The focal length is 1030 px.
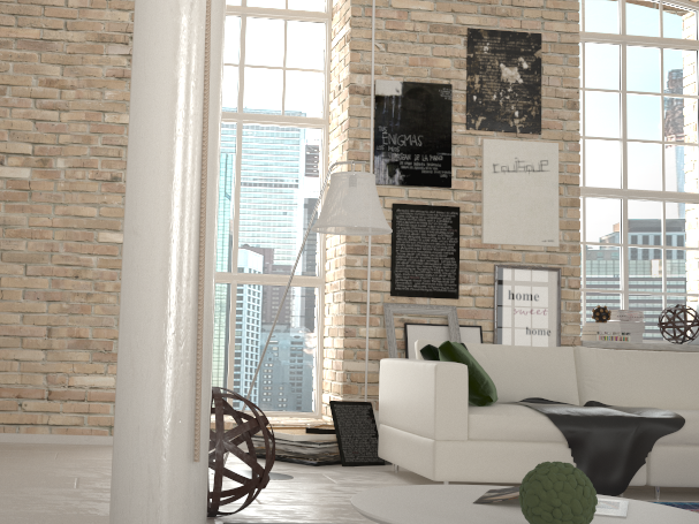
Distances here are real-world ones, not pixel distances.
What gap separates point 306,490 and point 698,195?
5.06 metres

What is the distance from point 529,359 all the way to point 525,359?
2 centimetres

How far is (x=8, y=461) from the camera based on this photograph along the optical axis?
5.81 metres

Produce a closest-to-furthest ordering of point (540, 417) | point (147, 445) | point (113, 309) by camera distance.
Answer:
point (147, 445)
point (540, 417)
point (113, 309)

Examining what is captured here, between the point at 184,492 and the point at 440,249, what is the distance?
5351 millimetres

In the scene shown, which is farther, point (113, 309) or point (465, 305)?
point (465, 305)

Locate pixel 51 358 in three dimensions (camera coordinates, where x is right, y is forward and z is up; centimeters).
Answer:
(-206, 694, -67)

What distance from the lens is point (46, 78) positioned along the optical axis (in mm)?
7063

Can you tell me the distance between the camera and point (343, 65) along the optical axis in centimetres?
780

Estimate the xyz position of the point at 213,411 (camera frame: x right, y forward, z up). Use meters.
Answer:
(-0.61, 4.60, -0.67)

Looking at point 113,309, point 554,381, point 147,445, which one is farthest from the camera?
point 113,309

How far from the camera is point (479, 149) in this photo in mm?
7806

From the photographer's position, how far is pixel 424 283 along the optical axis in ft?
24.9

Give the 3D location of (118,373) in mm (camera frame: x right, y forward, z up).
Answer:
(-571, 2501, -277)

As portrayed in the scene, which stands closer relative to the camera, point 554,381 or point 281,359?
point 554,381

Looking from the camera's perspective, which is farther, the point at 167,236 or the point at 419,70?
the point at 419,70

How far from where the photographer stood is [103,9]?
23.6 feet

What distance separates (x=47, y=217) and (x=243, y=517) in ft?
11.2

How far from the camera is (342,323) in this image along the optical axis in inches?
296

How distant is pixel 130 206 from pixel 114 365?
474 cm

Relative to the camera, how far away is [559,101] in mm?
7984

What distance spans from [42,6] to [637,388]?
4.72 metres

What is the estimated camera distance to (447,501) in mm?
2773
